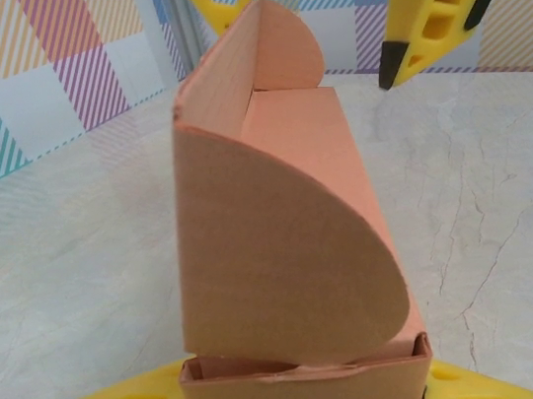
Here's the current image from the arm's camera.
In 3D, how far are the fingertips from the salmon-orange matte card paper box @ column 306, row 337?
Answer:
It's 3.6 centimeters.
